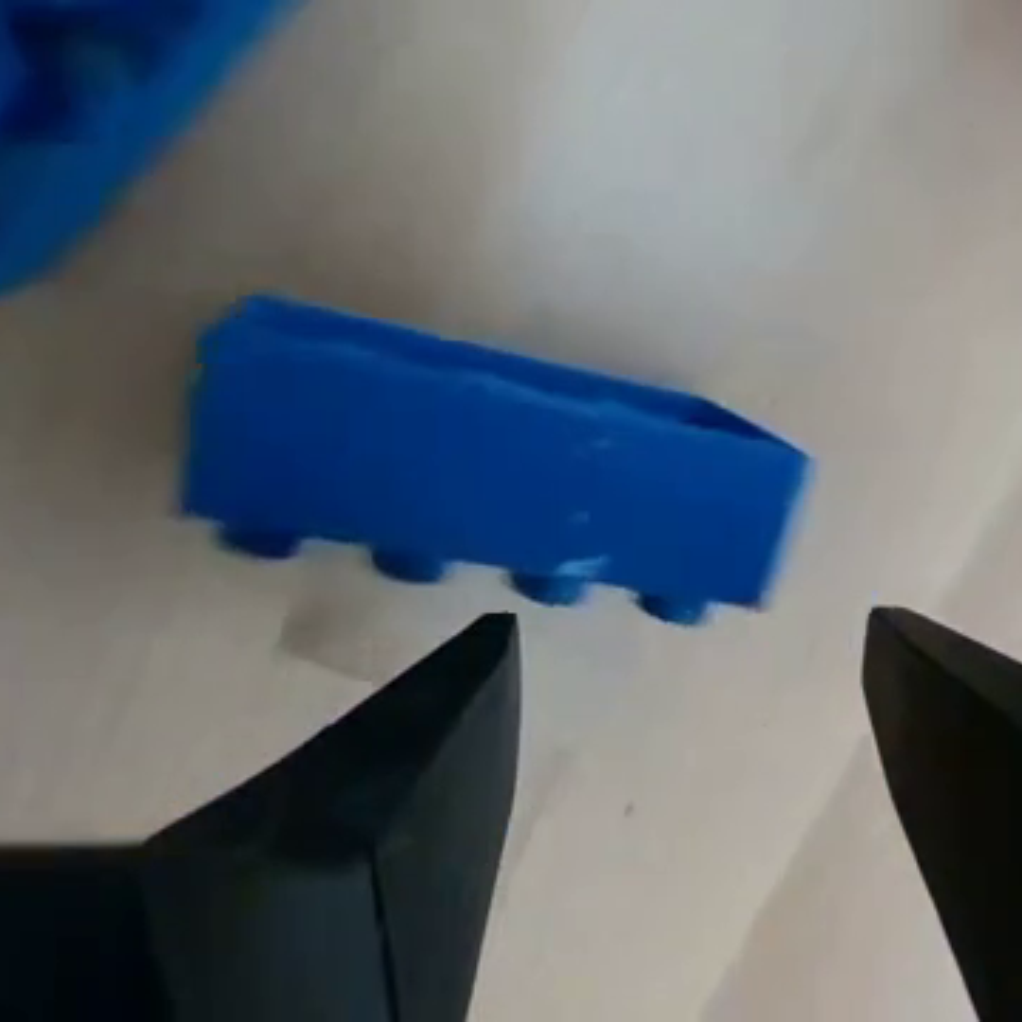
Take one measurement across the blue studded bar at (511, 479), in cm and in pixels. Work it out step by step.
True span ≈ 6.2 cm
Edge pixels: (187, 410), (784, 537)
Span in pixels = √((784 − 187)² + (537 − 410)²) = 610 px
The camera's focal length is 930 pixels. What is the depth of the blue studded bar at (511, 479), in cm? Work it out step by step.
Depth = focal length × true span ÷ span in pixels = 930 × 6.2 ÷ 610 = 9.5 cm
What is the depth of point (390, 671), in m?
0.132
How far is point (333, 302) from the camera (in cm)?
11.6
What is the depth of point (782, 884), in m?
0.162
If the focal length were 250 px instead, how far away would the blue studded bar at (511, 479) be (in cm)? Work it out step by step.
Depth = focal length × true span ÷ span in pixels = 250 × 6.2 ÷ 610 = 2.5 cm
